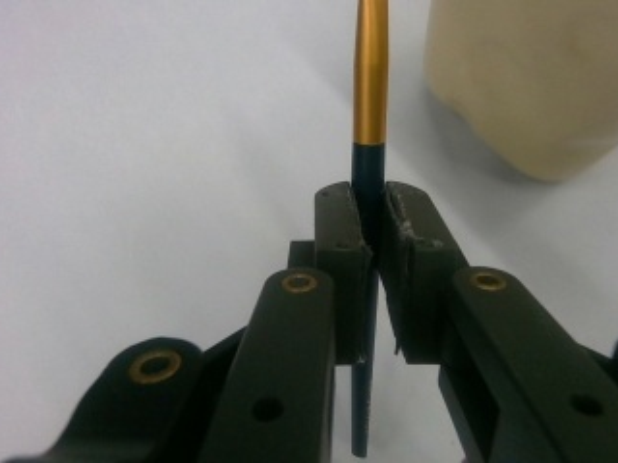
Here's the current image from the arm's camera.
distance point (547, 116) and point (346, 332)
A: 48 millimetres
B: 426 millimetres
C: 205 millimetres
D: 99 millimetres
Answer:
D: 99 millimetres
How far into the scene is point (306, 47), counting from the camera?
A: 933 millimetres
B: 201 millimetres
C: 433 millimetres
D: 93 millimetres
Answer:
B: 201 millimetres
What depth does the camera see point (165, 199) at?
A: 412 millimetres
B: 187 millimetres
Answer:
B: 187 millimetres
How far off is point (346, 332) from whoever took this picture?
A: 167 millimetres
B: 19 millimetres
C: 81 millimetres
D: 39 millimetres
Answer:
C: 81 millimetres
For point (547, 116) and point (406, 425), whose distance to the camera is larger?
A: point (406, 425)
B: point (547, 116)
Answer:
A: point (406, 425)
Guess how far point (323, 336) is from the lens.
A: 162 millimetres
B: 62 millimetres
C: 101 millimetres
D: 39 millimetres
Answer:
B: 62 millimetres
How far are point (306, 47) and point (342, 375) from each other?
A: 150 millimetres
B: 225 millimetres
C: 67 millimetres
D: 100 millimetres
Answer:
A: 150 millimetres
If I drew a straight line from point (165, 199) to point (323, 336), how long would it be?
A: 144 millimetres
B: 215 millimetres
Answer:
A: 144 millimetres
